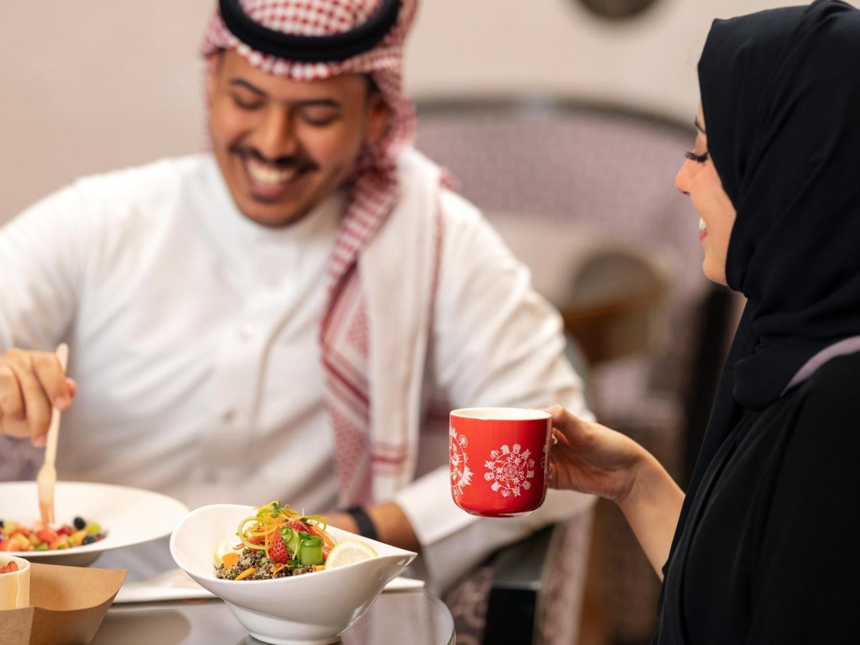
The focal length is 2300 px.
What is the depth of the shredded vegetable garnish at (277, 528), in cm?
177.2
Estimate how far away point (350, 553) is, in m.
1.729
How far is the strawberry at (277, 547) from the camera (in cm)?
173.6
